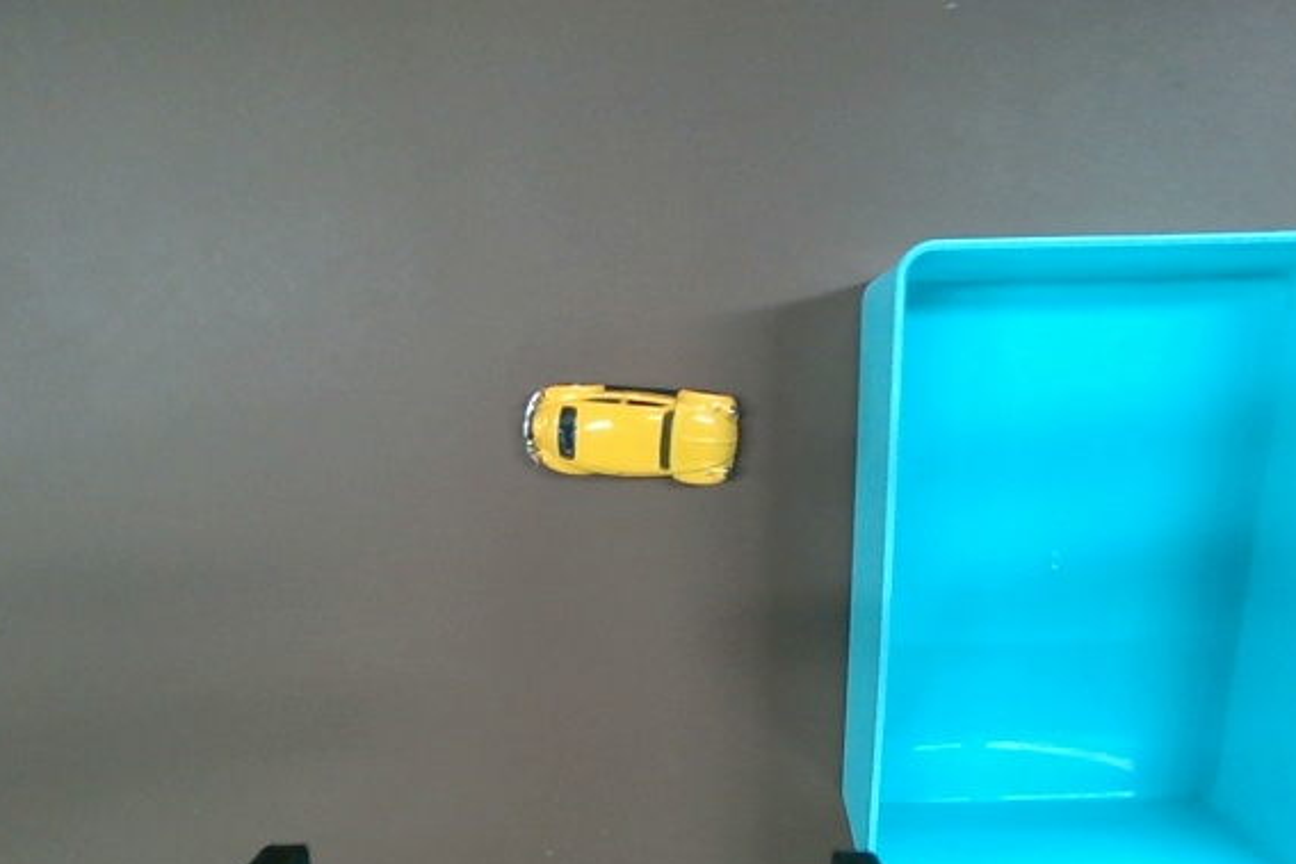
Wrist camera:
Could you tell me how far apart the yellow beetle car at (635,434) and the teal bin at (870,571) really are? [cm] 13.3
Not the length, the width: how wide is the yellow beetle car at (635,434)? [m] 0.045
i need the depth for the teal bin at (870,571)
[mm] 427
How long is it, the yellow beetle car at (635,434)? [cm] 11.2
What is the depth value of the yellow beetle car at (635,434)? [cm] 44.2
